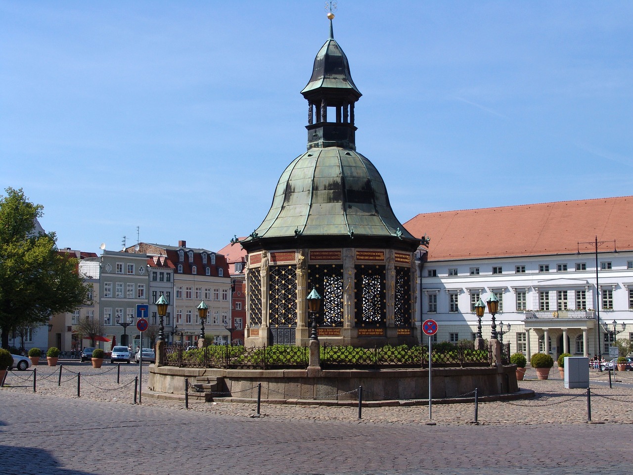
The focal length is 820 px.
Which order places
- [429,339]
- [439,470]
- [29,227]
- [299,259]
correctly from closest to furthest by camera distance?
1. [439,470]
2. [429,339]
3. [299,259]
4. [29,227]

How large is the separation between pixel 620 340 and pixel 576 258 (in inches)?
328

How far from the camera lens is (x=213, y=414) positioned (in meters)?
20.5

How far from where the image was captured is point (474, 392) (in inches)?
965

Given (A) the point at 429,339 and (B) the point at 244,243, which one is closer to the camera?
(A) the point at 429,339

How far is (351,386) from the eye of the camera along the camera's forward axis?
22.6m

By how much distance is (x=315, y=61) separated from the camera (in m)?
31.3

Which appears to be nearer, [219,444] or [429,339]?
[219,444]

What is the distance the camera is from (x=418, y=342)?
28.6 m

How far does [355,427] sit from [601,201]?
61.6 metres

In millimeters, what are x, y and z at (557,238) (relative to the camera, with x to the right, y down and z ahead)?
(21573, 111, 73062)

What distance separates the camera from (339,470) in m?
12.3

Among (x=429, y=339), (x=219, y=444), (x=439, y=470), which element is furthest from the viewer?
(x=429, y=339)

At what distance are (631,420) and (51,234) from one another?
47662 millimetres

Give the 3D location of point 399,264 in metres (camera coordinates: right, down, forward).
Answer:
(2.89, 0.95, 28.30)

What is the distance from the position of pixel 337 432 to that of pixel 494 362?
1040 centimetres

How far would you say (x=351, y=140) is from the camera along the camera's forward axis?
30.6 m

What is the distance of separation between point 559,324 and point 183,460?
2478 inches

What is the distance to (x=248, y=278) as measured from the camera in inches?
1168

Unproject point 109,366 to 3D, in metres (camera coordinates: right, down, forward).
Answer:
(-13.77, 8.55, 54.19)

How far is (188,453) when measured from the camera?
13.8m

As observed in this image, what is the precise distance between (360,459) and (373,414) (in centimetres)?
738

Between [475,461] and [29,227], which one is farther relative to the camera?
[29,227]
